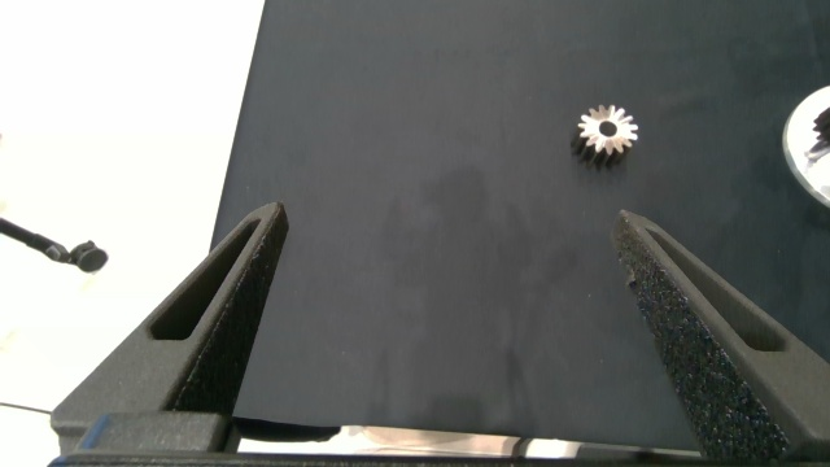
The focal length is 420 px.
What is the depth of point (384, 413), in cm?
34.8
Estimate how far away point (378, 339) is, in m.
0.368
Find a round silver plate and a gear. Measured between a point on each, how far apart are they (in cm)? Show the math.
Round silver plate: pixel (808, 162), depth: about 37.2 cm
Gear: pixel (601, 144), depth: about 37.0 cm
Offset across the image: about 18.7 cm
Depth offset = 37.2 - 37.0 = 0.2 cm
Total distance = sqrt(offset across the image^2 + depth offset^2) = sqrt(18.7^2 + 0.2^2) = 18.7 cm
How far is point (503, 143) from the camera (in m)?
0.416
